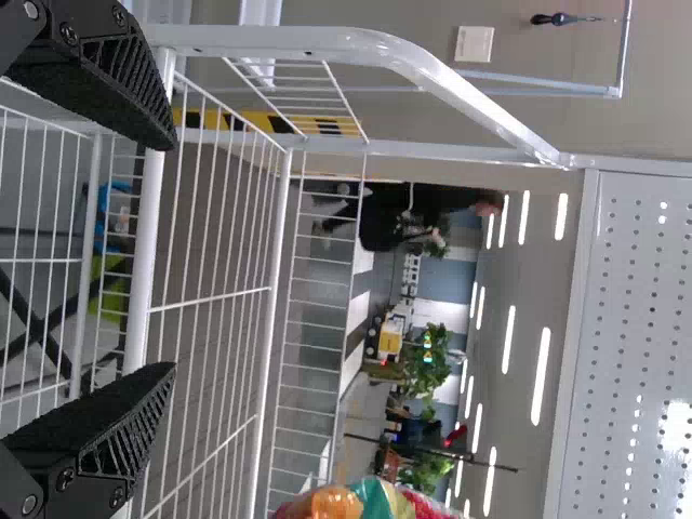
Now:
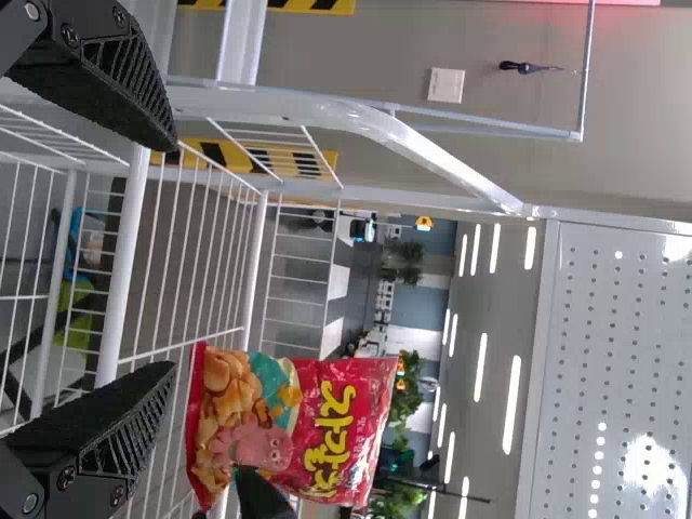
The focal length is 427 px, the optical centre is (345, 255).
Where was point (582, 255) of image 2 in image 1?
[623, 206]
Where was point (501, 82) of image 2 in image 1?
[533, 38]
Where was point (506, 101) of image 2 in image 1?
[538, 58]
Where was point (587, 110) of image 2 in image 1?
[627, 64]
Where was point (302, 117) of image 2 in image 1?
[326, 50]
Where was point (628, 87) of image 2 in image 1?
[675, 35]
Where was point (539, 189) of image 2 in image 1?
[572, 151]
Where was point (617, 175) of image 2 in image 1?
[659, 133]
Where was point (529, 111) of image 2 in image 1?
[563, 68]
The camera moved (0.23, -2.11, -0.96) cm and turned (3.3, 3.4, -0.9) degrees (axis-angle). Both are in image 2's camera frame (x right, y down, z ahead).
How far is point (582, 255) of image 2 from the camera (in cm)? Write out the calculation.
Match in image 1: (623, 206)
Lens distortion: small
Corrected for the turn = (623, 206) rotated by (-3.3, -3.4, 0.9) degrees = (588, 236)
Disparity in y = 236 − 255 = -19 px
Pixels from centre = 236 − 255 = -19 px
Depth = (focal length × move down − pixels from centre × move ahead) / disparity = (427 × (-2.11) − (-19) × (-0.96)) / (-19) = (-900.97 − 18.24) / (-19) = -919.21 / (-19) = 48.4 cm
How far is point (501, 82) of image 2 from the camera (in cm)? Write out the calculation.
Match in image 1: (533, 38)
Lens distortion: small
Corrected for the turn = (533, 38) rotated by (-3.3, -3.4, 0.9) degrees = (502, 75)
Disparity in y = 75 − 82 = -7 px, too small to triangulate
Estimated depth ≈ 148.9 cm
